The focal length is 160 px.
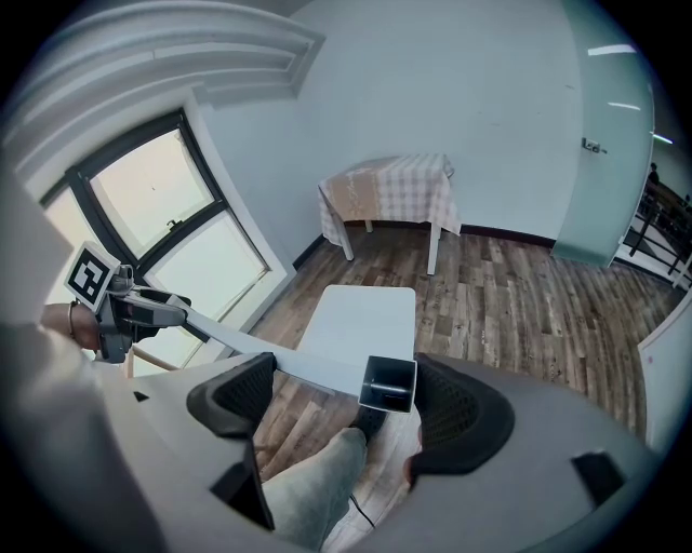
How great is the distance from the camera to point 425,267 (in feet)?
4.03

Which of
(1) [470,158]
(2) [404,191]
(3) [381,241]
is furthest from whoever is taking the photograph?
(3) [381,241]

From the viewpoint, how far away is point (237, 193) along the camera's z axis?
3.270 feet

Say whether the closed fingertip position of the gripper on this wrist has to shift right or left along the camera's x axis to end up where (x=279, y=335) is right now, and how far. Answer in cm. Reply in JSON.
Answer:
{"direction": "left", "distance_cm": 46.4}

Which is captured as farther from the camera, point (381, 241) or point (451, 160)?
point (381, 241)

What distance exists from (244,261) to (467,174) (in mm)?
2156

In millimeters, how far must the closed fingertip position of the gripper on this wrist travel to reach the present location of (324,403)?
895

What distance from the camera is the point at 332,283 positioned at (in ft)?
4.57

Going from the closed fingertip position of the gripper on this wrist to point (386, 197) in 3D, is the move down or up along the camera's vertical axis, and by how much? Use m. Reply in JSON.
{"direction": "up", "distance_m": 0.511}

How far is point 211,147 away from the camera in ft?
2.50

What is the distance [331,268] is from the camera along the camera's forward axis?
1.54 m

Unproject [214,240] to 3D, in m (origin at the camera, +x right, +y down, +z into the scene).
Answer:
(-1.108, -0.305, 1.191)

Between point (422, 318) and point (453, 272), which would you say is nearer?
point (422, 318)

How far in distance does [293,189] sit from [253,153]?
487 mm

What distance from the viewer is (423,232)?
1553mm

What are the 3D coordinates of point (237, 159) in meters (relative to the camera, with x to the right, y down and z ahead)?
(-0.759, -0.837, 0.912)

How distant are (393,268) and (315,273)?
718 millimetres

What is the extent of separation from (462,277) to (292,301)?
1363mm

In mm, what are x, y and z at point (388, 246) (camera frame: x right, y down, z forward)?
(441, -278, 1537)

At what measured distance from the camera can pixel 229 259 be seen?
4.416ft

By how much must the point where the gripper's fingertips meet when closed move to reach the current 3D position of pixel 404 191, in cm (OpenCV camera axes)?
(34.6, -51.3, 70.5)

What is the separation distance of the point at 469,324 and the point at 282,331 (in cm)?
126.1

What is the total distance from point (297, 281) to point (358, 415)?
47.23 inches

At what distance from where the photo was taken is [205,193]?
1.03m

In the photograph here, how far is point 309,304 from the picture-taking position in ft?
4.23

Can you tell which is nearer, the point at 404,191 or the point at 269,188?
the point at 404,191

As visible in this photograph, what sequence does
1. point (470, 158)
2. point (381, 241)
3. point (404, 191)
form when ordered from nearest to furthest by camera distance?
1. point (404, 191)
2. point (470, 158)
3. point (381, 241)
